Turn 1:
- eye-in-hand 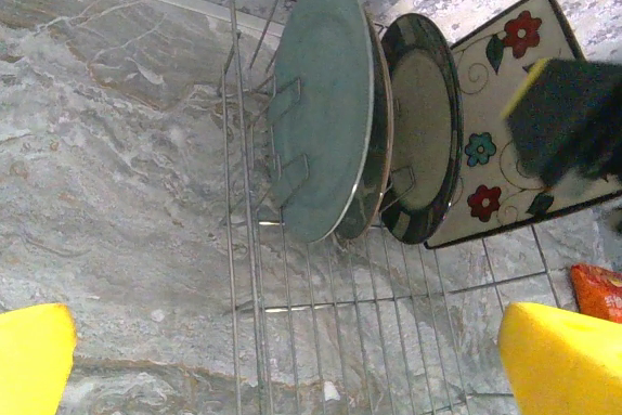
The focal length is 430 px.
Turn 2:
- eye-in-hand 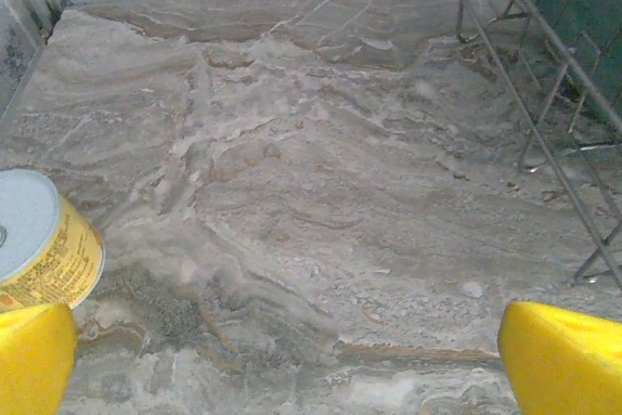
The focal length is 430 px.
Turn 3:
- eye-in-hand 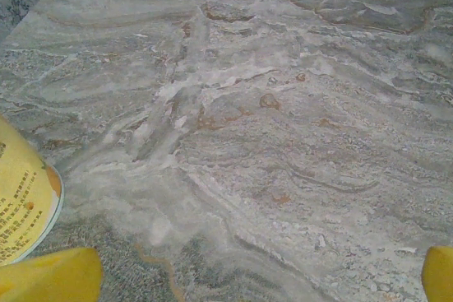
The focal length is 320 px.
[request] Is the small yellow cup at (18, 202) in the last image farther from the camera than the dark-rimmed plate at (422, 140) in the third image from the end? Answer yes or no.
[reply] No.
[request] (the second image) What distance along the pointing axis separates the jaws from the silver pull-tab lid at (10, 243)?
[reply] 0.120 meters.
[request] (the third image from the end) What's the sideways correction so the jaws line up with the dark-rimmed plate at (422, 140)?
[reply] Right by 0.130 meters.
